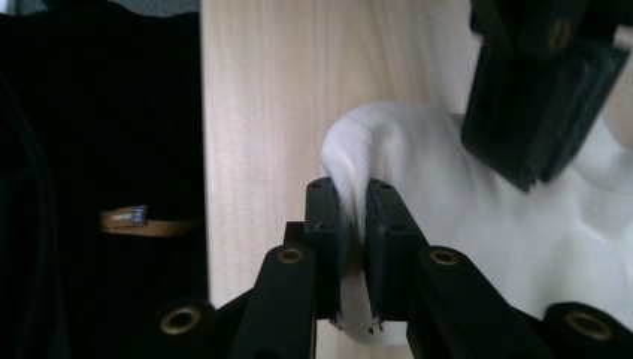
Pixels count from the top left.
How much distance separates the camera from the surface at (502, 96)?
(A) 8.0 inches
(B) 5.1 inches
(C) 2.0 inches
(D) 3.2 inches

(D)

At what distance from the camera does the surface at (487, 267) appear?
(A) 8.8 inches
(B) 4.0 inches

(B)

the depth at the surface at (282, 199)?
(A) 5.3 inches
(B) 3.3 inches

(A)

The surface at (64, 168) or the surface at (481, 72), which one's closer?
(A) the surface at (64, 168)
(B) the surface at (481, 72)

(B)

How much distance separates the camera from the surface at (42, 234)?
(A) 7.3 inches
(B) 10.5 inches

(A)

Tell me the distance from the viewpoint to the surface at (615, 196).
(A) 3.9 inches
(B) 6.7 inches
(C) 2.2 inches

(A)

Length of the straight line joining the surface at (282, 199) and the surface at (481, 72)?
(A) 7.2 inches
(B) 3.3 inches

(B)

